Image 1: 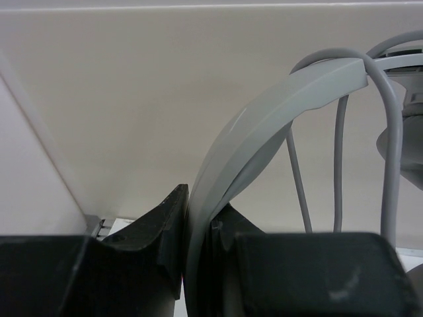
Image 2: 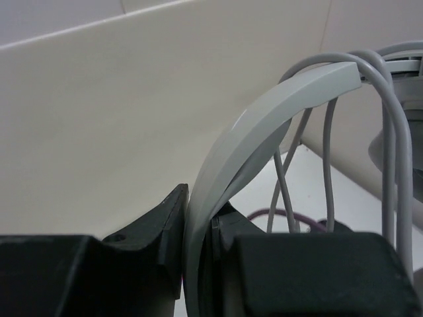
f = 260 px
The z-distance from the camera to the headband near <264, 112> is 0.093 m.
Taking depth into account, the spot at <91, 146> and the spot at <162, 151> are 0.177 m apart.
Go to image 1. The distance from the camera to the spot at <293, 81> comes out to 0.095 m.
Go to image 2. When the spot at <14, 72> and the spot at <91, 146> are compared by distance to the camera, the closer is the spot at <14, 72>.
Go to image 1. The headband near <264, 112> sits 0.092 m from the camera.
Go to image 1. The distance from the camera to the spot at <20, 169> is 0.536 m.
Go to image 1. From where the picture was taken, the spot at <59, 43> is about 0.411 m away.
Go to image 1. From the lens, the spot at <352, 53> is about 0.096 m away.
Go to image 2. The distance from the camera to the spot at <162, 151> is 0.675 m.
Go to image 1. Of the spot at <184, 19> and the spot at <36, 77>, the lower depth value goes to the spot at <184, 19>.
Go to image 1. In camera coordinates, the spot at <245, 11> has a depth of 0.345 m.
